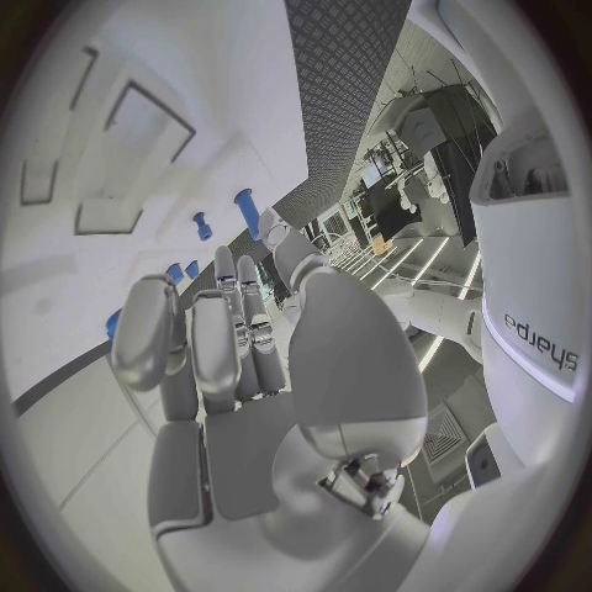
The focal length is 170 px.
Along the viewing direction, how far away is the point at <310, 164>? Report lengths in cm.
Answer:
approx. 21.1 cm
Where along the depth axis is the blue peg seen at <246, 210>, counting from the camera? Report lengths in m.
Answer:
approx. 0.159 m
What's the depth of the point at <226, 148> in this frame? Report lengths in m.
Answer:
approx. 0.099 m
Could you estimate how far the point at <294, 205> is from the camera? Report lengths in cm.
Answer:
approx. 33.6 cm
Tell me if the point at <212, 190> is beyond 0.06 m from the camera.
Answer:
yes
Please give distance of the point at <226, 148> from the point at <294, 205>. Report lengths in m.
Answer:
approx. 0.253 m
